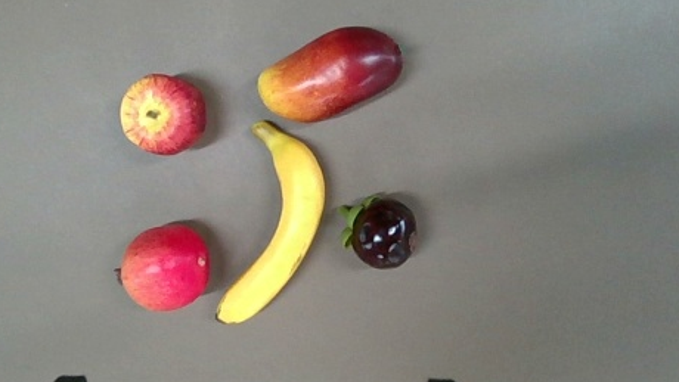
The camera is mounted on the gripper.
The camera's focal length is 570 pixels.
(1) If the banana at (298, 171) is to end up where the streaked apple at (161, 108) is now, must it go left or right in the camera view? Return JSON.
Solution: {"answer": "left"}
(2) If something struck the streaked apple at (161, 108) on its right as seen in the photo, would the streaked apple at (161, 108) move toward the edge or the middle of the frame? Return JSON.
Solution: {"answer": "the edge"}
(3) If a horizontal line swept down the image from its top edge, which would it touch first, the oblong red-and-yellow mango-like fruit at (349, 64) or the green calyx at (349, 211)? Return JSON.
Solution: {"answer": "the oblong red-and-yellow mango-like fruit"}
